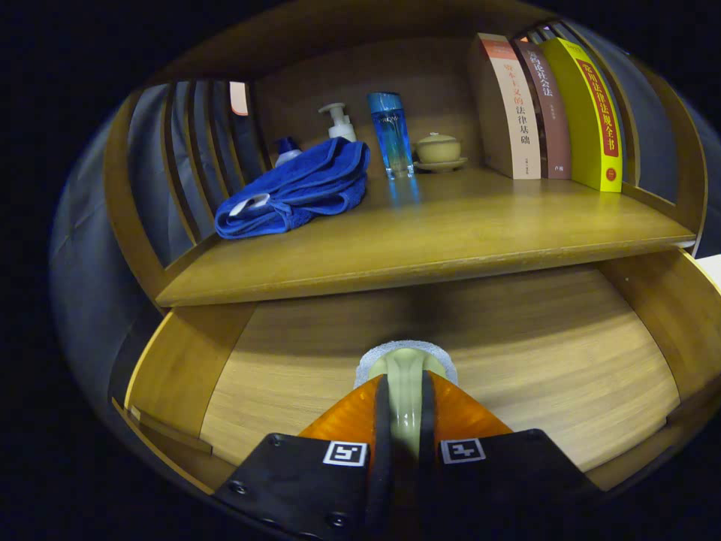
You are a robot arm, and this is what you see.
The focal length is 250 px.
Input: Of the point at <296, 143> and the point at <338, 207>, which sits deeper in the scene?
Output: the point at <296, 143>
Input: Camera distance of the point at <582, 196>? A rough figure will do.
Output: 6 inches
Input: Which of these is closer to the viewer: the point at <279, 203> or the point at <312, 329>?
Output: the point at <279, 203>
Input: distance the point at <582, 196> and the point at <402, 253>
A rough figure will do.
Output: 8 inches
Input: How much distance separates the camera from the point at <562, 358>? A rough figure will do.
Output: 6 inches
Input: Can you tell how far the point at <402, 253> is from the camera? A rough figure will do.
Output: 6 inches
